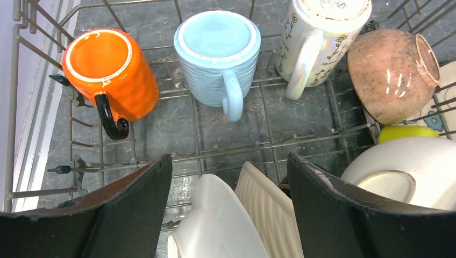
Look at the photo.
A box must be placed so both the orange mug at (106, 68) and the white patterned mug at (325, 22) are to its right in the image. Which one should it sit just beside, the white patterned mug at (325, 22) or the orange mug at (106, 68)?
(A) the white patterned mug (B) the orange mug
(B) the orange mug
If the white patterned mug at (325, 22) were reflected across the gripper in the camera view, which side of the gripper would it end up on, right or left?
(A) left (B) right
(A) left
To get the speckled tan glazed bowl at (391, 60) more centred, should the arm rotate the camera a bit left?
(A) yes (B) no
(B) no
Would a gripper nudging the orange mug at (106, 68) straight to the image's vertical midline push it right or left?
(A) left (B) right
(B) right
